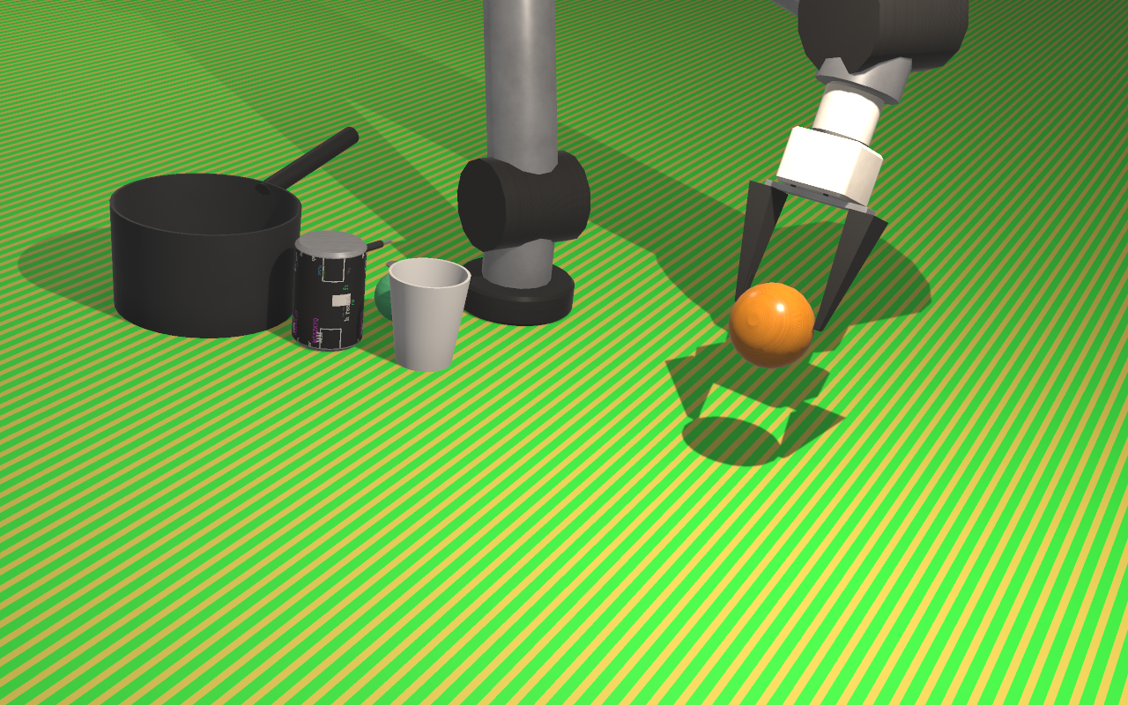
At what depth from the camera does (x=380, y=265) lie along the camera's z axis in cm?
186.0

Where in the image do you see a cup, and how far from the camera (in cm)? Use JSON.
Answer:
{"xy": [426, 311], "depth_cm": 156.4}

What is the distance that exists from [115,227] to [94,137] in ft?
2.083

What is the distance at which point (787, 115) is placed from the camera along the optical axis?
2.713 meters

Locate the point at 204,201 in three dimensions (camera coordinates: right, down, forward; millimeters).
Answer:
(-406, -171, 1757)

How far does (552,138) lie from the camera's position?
5.606 ft

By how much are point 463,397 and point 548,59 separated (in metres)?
0.393

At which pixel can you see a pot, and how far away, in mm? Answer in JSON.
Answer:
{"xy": [211, 266], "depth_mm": 1587}

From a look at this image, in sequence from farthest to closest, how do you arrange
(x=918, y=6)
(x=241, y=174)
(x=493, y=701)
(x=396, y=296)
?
(x=241, y=174) > (x=396, y=296) > (x=918, y=6) > (x=493, y=701)

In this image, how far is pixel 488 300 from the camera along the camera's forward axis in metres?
1.726

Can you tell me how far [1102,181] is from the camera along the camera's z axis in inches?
99.80

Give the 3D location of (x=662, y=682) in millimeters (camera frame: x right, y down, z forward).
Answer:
(73, 244, 1153)

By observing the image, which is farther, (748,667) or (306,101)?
(306,101)

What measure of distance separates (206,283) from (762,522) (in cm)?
62.2

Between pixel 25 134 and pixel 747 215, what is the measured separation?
1194 millimetres

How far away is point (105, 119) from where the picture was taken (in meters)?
2.278

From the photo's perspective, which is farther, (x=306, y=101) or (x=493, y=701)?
(x=306, y=101)

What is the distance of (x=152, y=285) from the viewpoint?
1601mm

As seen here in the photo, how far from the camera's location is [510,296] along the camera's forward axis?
172.2cm
